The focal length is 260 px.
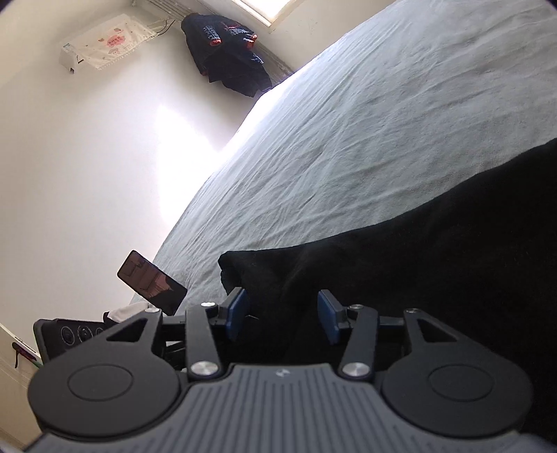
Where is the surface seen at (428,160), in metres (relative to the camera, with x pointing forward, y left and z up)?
(0.198, -0.131, 0.062)

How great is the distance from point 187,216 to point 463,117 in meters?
1.050

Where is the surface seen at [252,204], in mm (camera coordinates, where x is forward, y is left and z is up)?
(502, 54, 51)

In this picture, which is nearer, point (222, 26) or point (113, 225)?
point (113, 225)

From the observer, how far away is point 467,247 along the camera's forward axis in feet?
0.375

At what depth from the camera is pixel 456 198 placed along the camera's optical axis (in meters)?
0.127

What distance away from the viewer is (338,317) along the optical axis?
90mm

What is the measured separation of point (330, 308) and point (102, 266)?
1776 millimetres

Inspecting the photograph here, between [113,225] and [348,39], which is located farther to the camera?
[113,225]

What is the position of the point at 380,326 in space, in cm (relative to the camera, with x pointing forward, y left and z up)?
(8.2, -3.5, -3.4)

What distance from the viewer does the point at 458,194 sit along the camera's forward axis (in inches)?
5.00

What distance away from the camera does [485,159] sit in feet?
0.476

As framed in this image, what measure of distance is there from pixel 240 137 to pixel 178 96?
4.147ft

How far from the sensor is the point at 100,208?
145.4 cm

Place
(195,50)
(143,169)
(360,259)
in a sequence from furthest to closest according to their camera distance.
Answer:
(195,50) → (143,169) → (360,259)

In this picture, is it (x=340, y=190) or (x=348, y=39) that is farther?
(x=348, y=39)

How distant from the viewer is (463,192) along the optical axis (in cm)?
12.4

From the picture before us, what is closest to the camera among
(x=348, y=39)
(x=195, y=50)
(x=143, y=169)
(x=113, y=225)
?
(x=348, y=39)

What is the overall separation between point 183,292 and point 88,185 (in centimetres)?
151.6

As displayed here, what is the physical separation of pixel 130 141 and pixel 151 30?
51.01 inches

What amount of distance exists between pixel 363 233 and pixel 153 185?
1884mm

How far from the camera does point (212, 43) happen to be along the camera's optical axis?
1.859m

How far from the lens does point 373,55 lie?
500 mm
